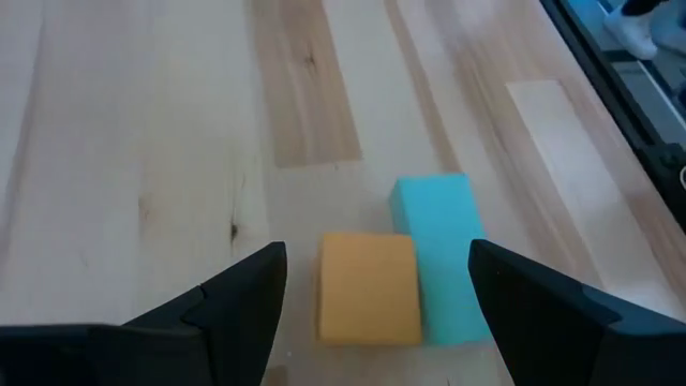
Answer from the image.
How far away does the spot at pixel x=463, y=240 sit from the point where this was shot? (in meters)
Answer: Somewhere near 0.122 m.
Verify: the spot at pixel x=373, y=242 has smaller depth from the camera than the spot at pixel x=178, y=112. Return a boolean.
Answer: True
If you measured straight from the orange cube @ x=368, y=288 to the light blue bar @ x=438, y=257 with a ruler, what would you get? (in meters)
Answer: Looks like 0.032 m.
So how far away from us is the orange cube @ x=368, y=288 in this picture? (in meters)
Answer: Its depth is about 0.098 m.
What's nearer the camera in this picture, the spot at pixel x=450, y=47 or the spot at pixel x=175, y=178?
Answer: Looks like the spot at pixel x=175, y=178.
